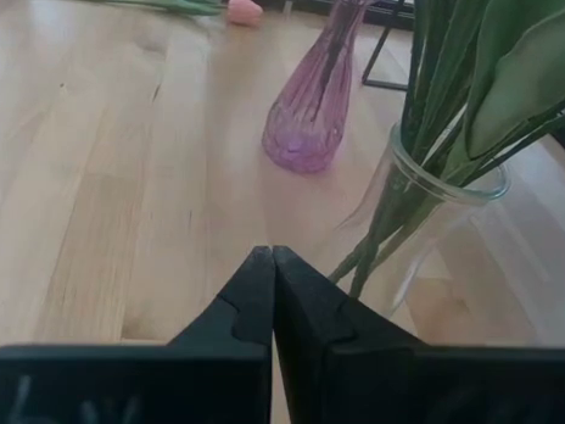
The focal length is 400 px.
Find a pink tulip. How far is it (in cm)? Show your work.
Pixel: (245, 11)
Edges: (228, 8), (260, 14)
Apparent size = √((260 - 228)² + (14 - 8)²) = 33 px
Real size ≈ 4.4 cm
Distance = focal length × real size / apparent size = 400 × 4.4 / 33 = 53.3 cm
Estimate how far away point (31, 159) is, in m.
0.299
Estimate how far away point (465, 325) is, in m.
0.270
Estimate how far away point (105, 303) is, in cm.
23.4
